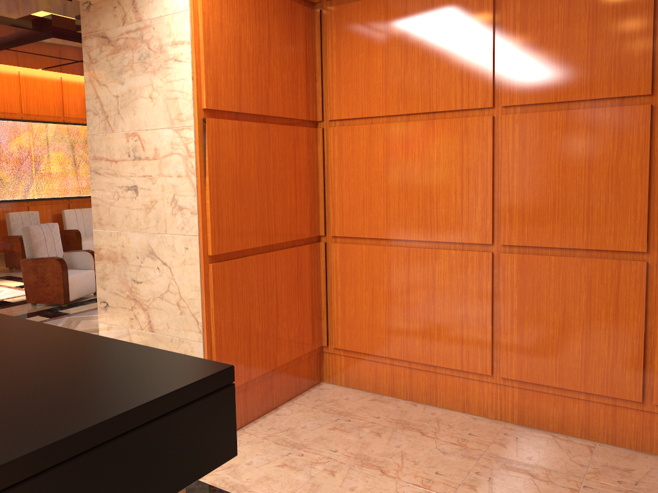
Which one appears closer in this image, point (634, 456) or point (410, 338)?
point (634, 456)

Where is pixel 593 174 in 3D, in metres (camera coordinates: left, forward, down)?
(-1.41, 3.03, -0.26)

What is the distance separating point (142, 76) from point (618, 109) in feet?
8.48

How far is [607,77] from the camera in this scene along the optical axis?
116 inches

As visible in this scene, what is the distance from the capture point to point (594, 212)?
3.05 m

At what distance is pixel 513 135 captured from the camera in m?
3.24

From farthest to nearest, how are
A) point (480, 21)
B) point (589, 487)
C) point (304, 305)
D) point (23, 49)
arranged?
1. point (23, 49)
2. point (304, 305)
3. point (480, 21)
4. point (589, 487)

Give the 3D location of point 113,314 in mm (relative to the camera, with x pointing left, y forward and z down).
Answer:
(1356, 3583, 570)

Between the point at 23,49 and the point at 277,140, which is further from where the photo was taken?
the point at 23,49

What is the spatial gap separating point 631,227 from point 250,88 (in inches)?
87.8

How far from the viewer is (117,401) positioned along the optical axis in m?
0.98

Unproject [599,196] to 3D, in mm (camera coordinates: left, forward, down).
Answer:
(-1439, 3026, -147)

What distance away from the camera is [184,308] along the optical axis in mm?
3224

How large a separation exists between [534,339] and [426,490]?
1090mm

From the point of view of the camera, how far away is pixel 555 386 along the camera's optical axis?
3.24 meters

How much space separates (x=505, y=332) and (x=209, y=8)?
8.16ft

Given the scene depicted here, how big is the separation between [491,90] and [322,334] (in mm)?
2015

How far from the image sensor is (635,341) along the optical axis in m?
2.99

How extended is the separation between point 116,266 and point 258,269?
886mm

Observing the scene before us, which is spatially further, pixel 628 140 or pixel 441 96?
pixel 441 96

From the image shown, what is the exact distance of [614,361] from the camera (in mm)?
3056

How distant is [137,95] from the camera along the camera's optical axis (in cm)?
328

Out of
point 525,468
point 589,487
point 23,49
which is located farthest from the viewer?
point 23,49
